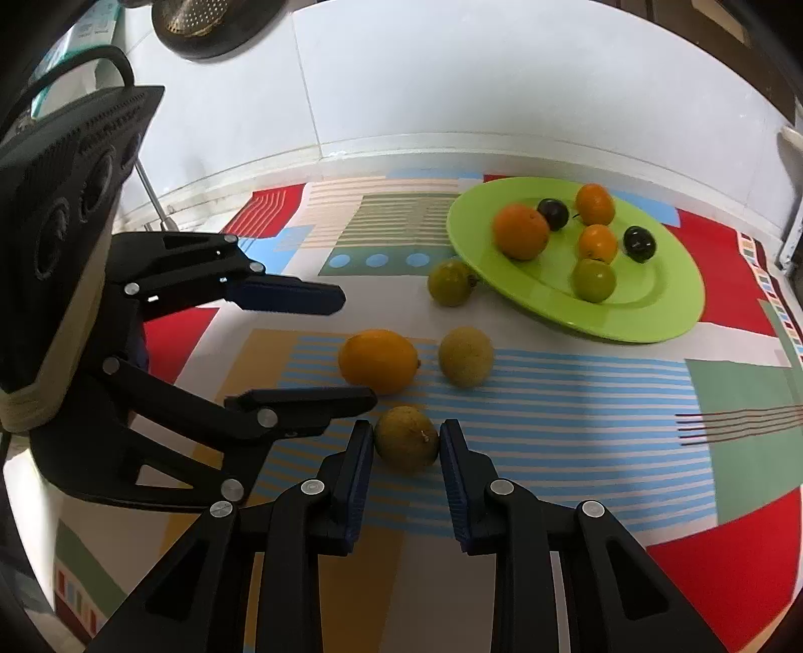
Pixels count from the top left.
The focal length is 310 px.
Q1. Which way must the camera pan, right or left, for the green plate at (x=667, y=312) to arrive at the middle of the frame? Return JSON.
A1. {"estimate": "right"}

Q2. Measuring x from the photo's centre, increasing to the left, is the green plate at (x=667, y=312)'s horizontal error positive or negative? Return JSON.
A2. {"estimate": "negative"}

